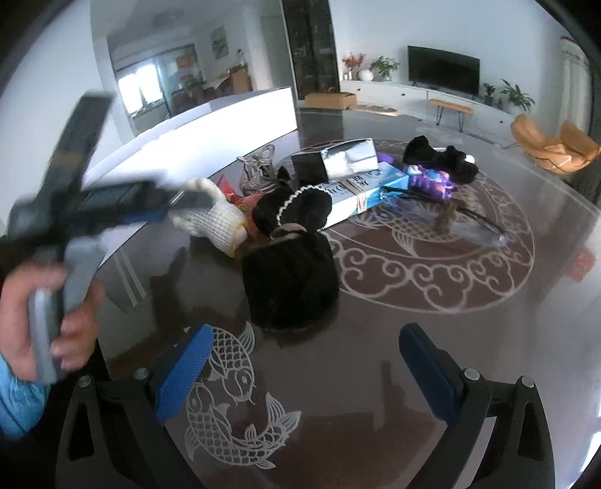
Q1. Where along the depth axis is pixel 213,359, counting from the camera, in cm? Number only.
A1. 14.7

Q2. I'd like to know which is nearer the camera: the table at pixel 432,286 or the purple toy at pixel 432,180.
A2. table

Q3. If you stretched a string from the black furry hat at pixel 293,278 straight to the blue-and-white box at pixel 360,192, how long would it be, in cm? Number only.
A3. 12.7

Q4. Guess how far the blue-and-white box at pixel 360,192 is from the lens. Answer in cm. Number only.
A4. 21.6

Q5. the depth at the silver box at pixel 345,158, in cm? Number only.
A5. 21.6

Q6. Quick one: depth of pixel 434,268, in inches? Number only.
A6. 6.9

